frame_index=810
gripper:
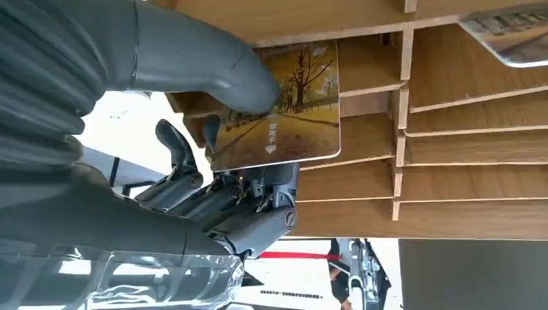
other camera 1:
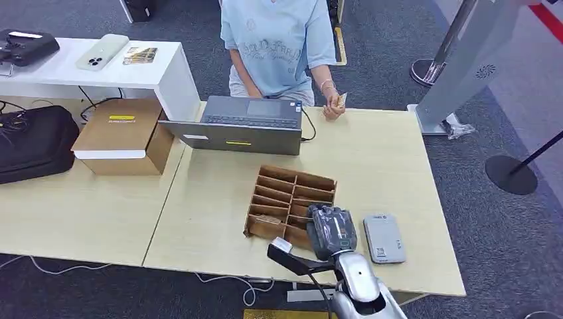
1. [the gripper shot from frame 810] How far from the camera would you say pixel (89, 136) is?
399 mm
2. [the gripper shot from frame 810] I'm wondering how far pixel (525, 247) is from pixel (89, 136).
505 mm
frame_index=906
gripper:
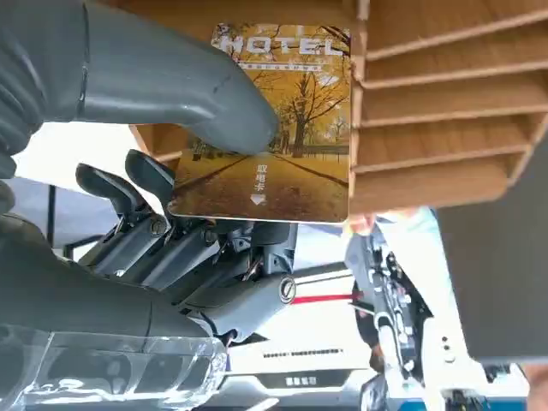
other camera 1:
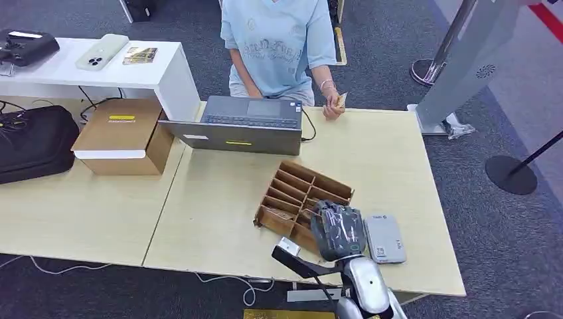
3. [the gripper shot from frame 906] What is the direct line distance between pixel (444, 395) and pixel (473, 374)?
180 mm
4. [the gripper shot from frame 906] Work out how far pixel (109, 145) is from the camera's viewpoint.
400 mm
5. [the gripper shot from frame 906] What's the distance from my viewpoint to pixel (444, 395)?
1822 mm
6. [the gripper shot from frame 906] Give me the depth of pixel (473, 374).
1762 mm
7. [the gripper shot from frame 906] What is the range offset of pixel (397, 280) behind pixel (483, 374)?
356 mm
